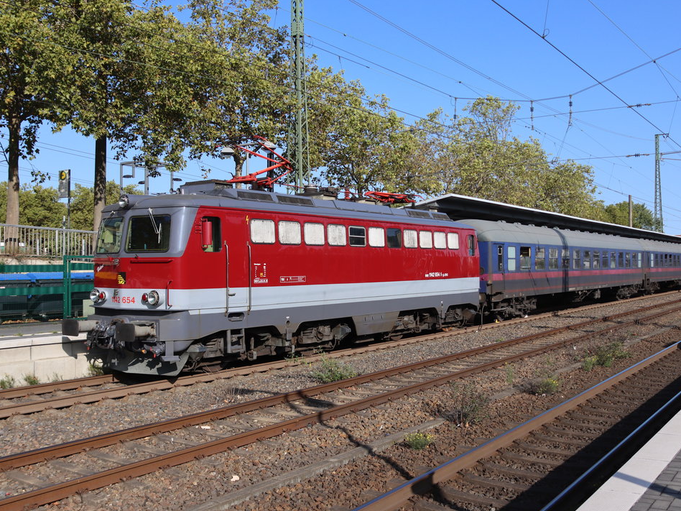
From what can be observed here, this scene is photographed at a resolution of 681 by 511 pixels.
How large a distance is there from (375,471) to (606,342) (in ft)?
39.1

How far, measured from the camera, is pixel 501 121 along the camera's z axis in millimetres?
53553

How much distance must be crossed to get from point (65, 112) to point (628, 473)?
62.6ft

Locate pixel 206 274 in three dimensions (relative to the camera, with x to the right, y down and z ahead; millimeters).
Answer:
(-2338, 338, 10881)

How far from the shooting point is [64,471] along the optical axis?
21.9ft

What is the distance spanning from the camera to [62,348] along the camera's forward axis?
12014mm

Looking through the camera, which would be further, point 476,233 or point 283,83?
point 283,83

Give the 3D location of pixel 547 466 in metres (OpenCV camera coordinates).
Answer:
(2.31, 2.35, 7.07)

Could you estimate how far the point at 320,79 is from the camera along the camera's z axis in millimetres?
29769

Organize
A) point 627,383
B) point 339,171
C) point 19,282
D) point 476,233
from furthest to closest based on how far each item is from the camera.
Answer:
point 339,171 → point 476,233 → point 19,282 → point 627,383

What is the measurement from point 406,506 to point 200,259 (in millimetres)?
6217

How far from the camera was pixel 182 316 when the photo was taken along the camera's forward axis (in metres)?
10.5

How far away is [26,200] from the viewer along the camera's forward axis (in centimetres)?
6923

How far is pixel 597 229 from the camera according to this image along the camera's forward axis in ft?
124

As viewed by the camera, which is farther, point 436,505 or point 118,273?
point 118,273

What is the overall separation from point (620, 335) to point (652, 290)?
79.4 feet

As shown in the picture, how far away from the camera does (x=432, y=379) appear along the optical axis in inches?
441

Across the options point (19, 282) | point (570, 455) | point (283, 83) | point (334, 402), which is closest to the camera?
point (570, 455)

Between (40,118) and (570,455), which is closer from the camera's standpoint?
(570,455)

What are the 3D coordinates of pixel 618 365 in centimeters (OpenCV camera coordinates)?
(583, 231, 1333)

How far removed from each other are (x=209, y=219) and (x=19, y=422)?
4385mm

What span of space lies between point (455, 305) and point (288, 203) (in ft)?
24.3

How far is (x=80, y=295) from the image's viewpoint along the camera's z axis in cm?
1723
